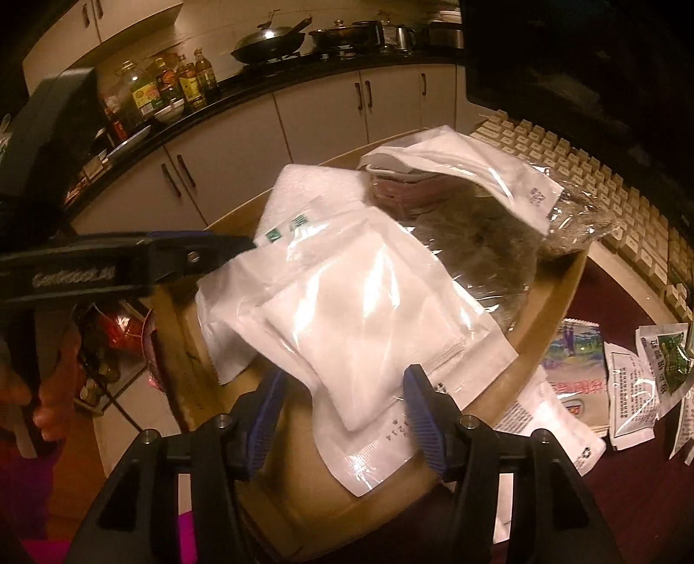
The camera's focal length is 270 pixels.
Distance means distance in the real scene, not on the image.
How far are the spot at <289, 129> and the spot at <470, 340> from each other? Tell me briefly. About 0.935 metres.
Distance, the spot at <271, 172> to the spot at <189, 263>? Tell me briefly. 0.885 metres
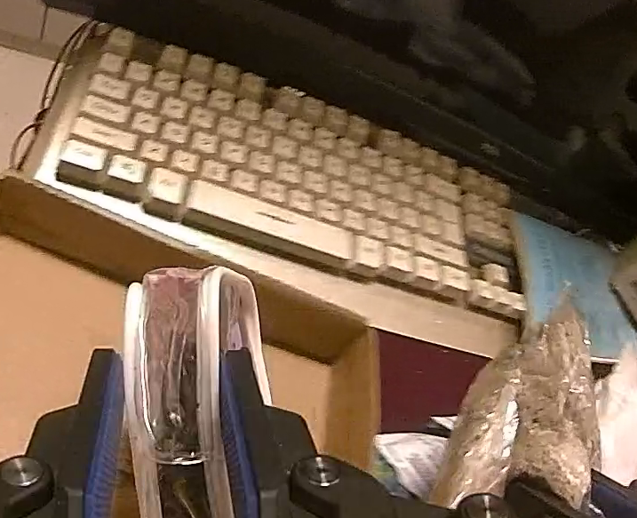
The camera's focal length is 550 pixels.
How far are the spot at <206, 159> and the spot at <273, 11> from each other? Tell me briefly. About 0.109 metres.
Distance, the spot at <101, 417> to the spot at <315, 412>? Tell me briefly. 0.193 metres
